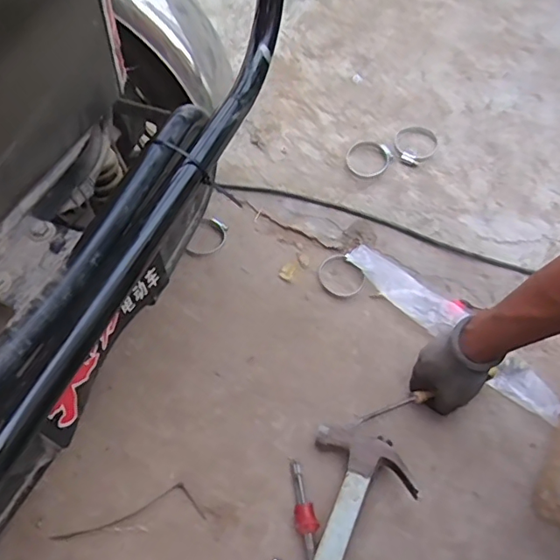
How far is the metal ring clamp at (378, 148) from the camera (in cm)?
83.8
